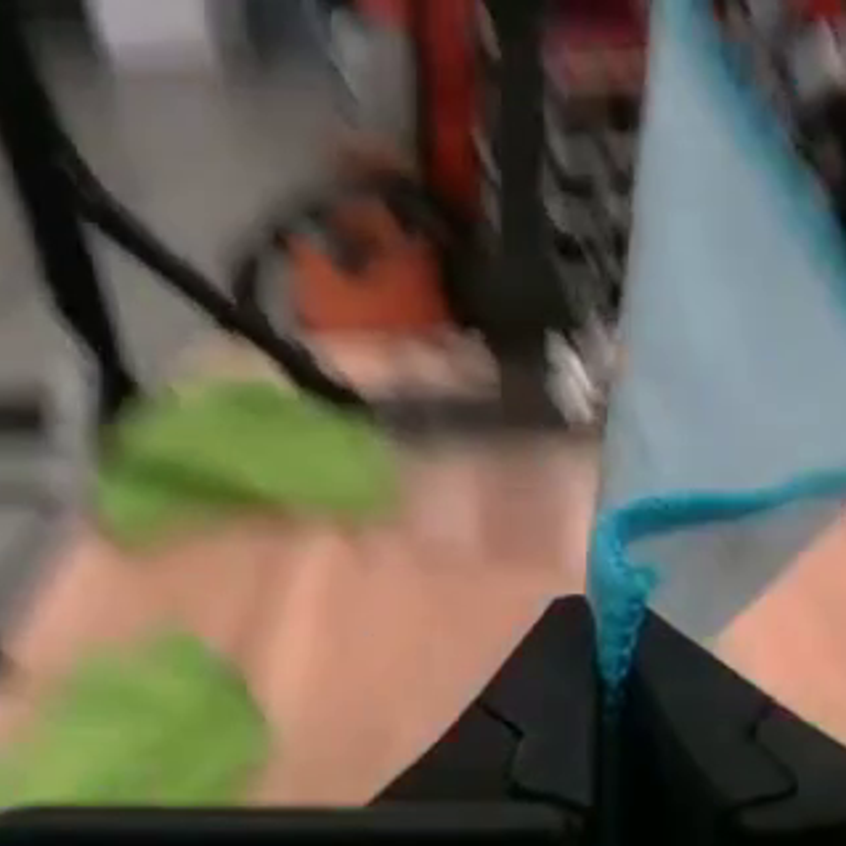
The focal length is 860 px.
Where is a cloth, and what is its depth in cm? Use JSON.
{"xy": [232, 446], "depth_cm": 66.7}
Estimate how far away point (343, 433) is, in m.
0.689
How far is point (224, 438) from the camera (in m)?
0.668
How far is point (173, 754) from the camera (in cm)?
48.2
